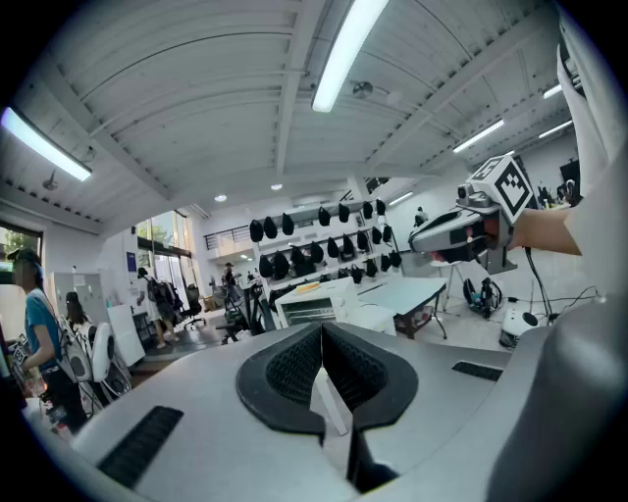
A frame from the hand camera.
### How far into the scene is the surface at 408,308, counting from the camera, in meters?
1.021 meters.

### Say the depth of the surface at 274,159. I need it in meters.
2.138 meters.

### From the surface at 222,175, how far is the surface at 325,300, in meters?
2.532 meters.

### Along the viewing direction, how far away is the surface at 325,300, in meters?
0.751 meters.

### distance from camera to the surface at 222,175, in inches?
80.3 inches.

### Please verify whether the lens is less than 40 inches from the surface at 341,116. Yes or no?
No.

